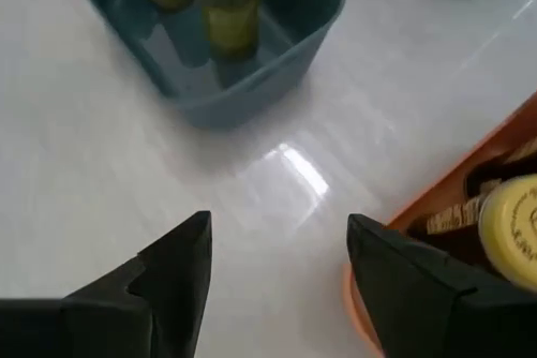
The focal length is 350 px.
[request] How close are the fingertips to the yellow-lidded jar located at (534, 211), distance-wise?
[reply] ~12.0cm.
